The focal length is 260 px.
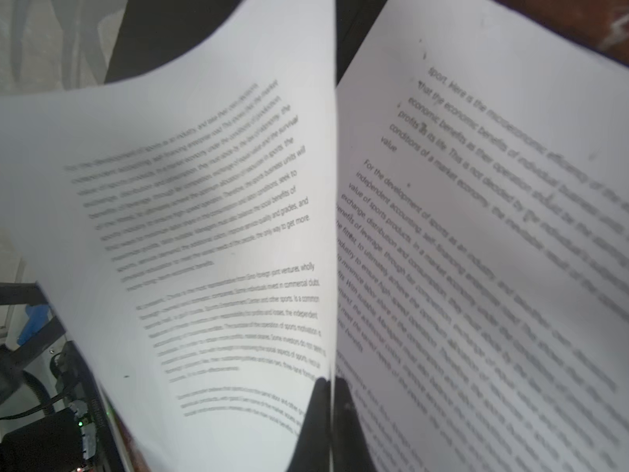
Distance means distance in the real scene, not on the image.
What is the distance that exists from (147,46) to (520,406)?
35.1 centimetres

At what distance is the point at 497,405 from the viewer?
106 mm

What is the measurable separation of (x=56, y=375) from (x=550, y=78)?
0.536 metres

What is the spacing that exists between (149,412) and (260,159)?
0.179m

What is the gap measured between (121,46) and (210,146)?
0.761ft

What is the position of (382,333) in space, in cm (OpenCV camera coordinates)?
(3.5, 4.7, 13.5)

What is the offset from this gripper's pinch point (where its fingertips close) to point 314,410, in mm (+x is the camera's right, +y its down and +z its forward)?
(-4, -5, -19)

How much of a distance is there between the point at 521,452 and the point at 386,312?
0.237 feet

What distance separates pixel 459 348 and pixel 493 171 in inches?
2.89

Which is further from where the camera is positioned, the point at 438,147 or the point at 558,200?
the point at 438,147

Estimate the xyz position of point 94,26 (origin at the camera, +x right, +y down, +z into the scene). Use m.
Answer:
(-0.268, -0.240, 0.341)

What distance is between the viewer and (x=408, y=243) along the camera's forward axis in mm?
126

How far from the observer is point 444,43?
113mm

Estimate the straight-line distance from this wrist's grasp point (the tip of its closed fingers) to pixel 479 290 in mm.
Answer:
75

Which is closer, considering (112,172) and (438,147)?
(438,147)

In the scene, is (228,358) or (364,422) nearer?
(364,422)

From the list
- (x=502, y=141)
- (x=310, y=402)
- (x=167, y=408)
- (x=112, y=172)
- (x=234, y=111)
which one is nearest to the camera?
(x=310, y=402)

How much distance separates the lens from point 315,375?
0.504ft

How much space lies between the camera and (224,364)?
0.166 meters

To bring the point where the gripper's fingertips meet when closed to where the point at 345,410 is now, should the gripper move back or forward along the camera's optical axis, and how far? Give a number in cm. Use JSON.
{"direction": "back", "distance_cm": 1.9}

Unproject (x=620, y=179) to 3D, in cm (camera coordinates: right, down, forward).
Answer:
(10.5, -1.8, 8.6)

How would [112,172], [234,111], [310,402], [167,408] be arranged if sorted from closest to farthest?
1. [310,402]
2. [234,111]
3. [112,172]
4. [167,408]

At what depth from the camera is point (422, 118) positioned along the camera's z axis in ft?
0.392

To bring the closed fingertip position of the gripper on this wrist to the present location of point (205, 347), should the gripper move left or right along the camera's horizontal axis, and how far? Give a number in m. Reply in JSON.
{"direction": "left", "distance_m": 0.071}

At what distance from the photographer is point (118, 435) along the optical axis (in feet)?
0.989

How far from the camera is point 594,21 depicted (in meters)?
0.090

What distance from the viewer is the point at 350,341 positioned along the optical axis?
14.4 centimetres
